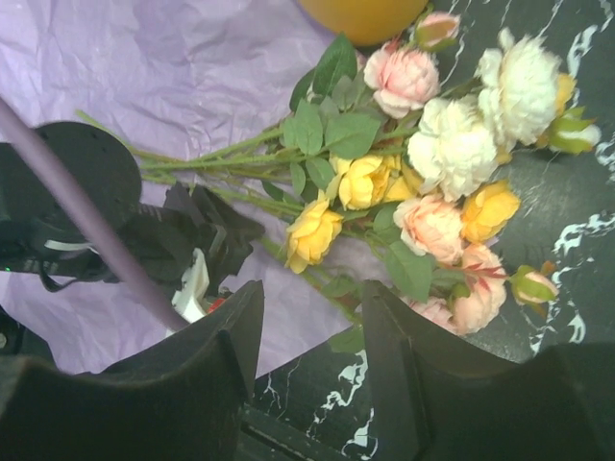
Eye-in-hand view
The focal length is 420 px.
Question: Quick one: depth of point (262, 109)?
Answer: 41.8 centimetres.

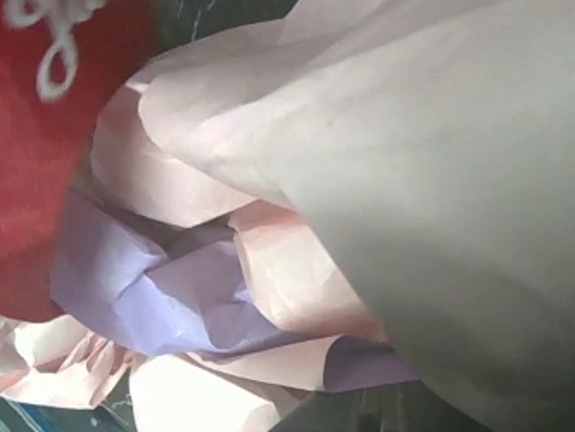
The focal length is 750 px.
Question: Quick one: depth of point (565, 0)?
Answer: 6.4 centimetres.

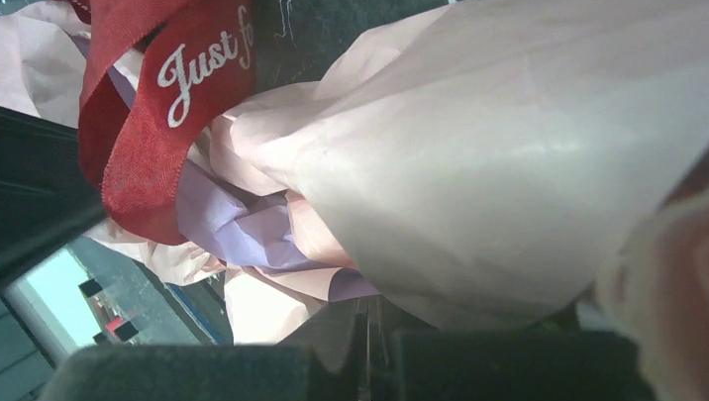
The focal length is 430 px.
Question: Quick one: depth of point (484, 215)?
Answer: 6.5 centimetres.

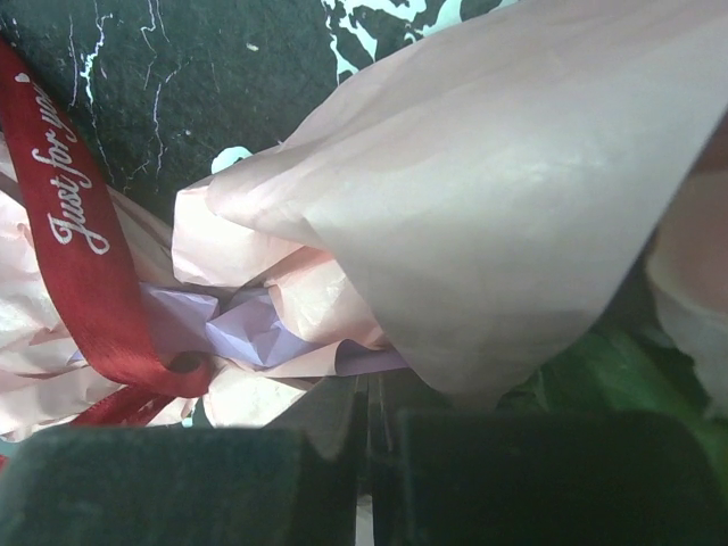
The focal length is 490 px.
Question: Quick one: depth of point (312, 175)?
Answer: 7.5 centimetres.

